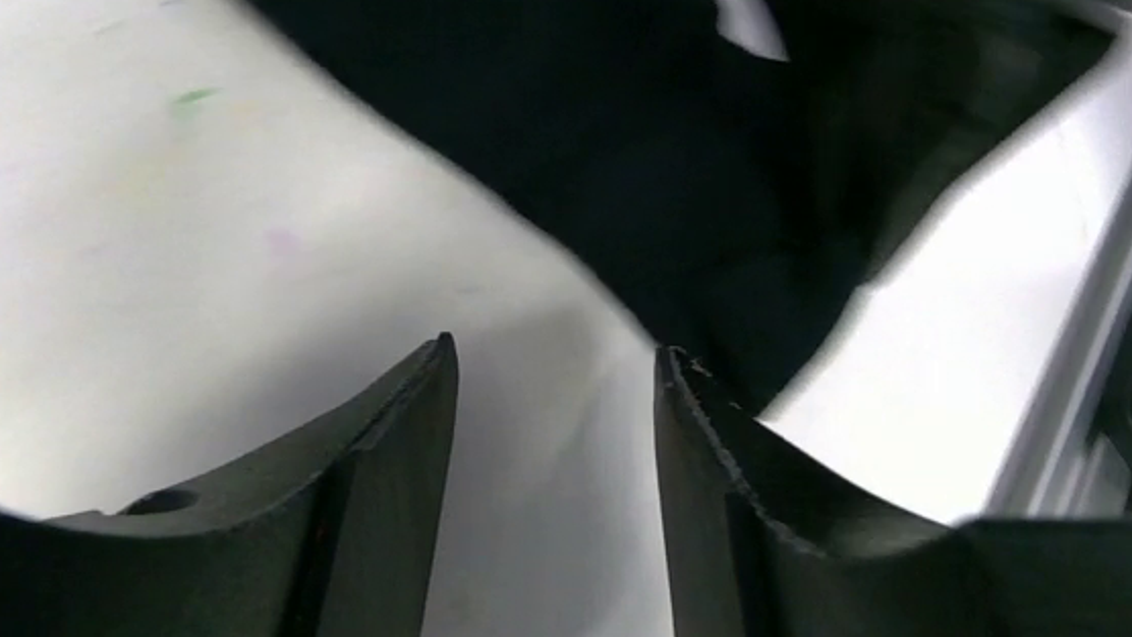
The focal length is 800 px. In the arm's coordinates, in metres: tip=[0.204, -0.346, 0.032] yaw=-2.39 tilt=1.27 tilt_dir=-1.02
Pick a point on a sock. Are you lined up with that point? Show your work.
Sock: pixel (589, 100)
Going straight down, the gripper lands at: (500, 380)
Offset right in the image ≈ 0.017 m
Offset up in the image ≈ 0.069 m
Image right, in the arm's axes = (cos(yaw), sin(yaw)) = (cos(-2.39), sin(-2.39)) = (-0.731, -0.683)
Image up, in the arm's axes = (-sin(yaw), cos(yaw)) = (0.683, -0.731)
Move = offset right × image right + offset up × image up = 0.017 × (-0.731, -0.683) + 0.069 × (0.683, -0.731) = (0.035, -0.062) m
Target = tip + move = (0.204, -0.346) + (0.035, -0.062) = (0.239, -0.408) m
Length of the move = √(0.035² + (-0.062)²) = 0.071 m
Lined up (within 0.02 m)? 0.071 ≥ 0.02, so no
